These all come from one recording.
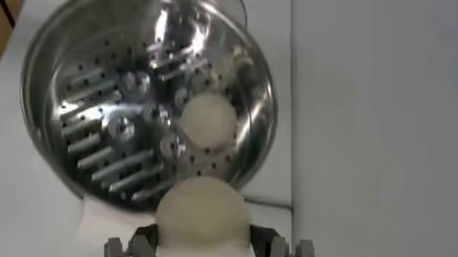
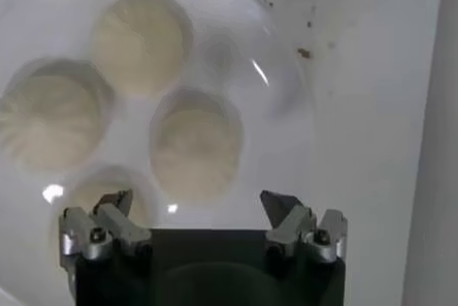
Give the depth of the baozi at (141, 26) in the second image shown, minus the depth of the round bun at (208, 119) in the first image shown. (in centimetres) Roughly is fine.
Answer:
-7 cm.
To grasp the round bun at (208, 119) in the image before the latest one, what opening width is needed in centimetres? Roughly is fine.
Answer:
7 cm.
